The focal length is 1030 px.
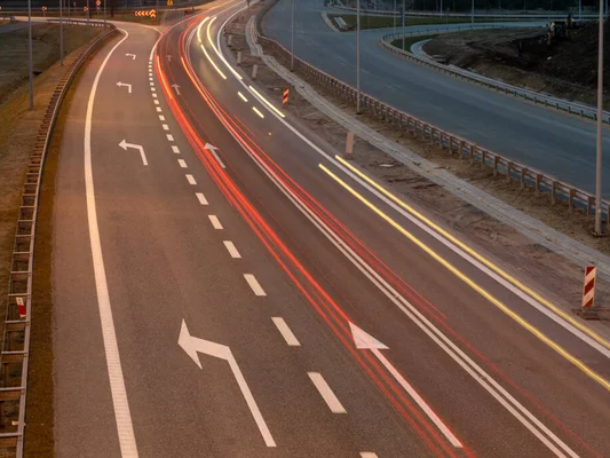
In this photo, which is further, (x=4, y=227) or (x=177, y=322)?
(x=4, y=227)

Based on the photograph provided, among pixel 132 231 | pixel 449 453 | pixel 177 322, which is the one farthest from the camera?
pixel 132 231

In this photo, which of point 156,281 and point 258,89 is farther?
point 258,89

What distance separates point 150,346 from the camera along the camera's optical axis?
69.3ft

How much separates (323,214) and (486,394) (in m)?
15.9

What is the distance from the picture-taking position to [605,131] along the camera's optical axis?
56061 mm

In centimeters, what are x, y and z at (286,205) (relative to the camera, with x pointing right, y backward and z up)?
(-63, -3553, 81)

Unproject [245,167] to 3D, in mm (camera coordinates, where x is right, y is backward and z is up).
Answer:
(-2460, -42385, 2531)

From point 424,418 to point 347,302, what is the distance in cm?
699

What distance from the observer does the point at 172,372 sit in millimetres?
19713

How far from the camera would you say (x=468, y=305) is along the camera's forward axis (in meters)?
24.6

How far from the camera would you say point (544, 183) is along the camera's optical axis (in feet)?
121

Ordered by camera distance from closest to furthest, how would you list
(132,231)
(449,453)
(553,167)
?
(449,453), (132,231), (553,167)

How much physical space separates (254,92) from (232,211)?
34190 mm

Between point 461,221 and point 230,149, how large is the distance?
15.7 metres

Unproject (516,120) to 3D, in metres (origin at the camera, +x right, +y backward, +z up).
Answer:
(12.37, -59.86, 6.32)

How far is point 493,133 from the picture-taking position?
54.8 meters

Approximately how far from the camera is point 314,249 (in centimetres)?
2962

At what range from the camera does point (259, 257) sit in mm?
28615

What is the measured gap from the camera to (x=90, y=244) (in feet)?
95.8

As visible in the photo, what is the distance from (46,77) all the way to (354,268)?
5228cm

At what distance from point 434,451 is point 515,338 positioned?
21.2 feet

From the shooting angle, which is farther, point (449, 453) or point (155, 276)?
point (155, 276)
